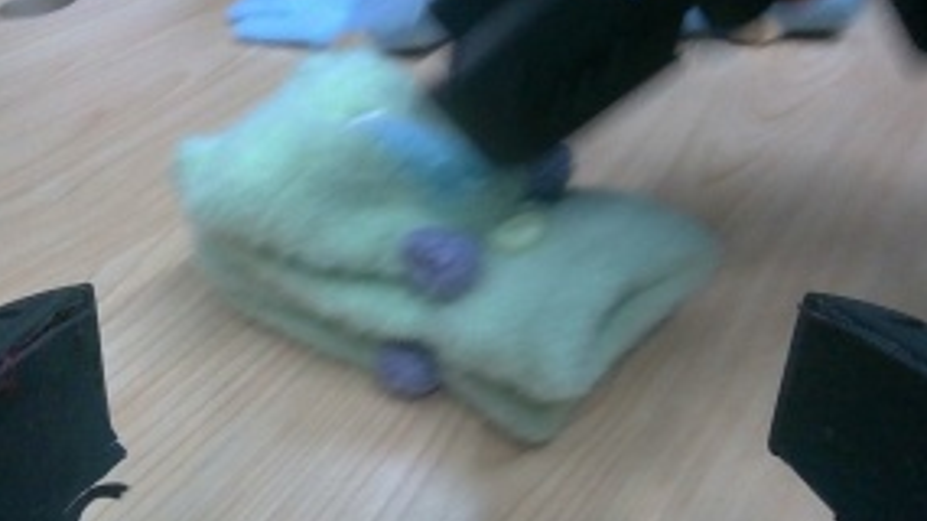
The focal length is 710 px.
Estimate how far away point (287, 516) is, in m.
0.144
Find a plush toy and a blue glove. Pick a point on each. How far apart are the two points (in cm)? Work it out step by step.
Plush toy: pixel (473, 278), depth ≈ 14.8 cm
Blue glove: pixel (320, 4), depth ≈ 34.2 cm
Gap across the image ≈ 14.5 cm
Depth gap = 34.2 − 14.8 = 19.4 cm
Straight-line distance = √(gap across the image² + depth gap²) = √(14.5² + 19.4²) = 24.2 cm
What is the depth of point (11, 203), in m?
0.247
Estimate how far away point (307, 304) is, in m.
0.166
